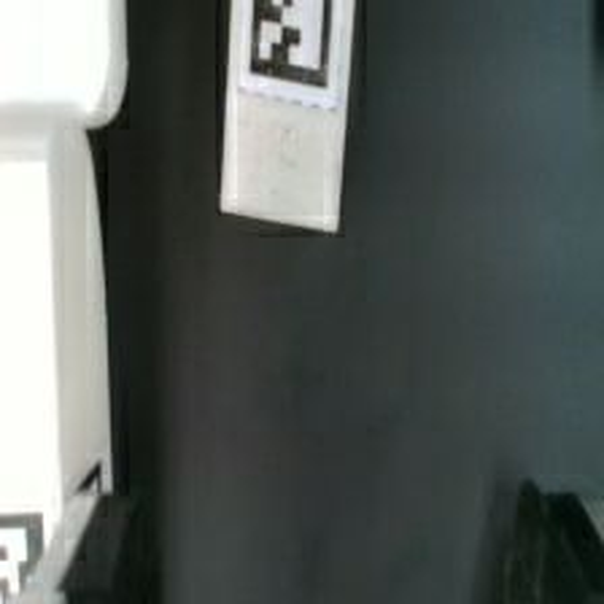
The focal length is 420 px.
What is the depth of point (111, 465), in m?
0.143
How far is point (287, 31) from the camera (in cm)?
10.7
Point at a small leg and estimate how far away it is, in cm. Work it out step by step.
Pixel: (289, 122)
Edges: (224, 109), (345, 116)
Apparent size = sqrt((345 - 224)^2 + (116 - 109)^2) = 121 px
True size ≈ 3.1 cm
Distance = focal length * true size / apparent size = 420 * 3.1 / 121 = 10.8 cm
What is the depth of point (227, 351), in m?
0.142
